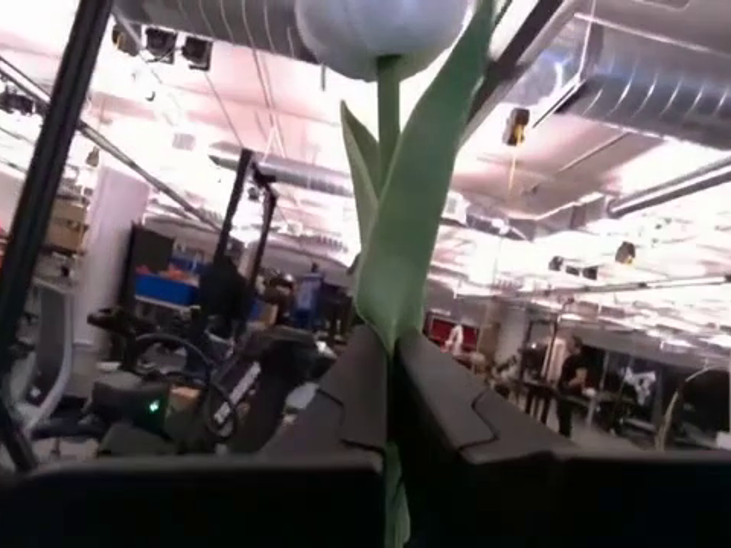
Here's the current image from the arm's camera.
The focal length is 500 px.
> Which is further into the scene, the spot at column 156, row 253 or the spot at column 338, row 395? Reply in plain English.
The spot at column 156, row 253.
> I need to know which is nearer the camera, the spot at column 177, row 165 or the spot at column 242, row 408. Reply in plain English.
The spot at column 242, row 408 is closest.
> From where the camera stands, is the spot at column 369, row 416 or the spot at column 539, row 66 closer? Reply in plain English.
It looks like the spot at column 369, row 416 is nearer.
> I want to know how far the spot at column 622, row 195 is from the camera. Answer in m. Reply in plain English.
4.65 meters.
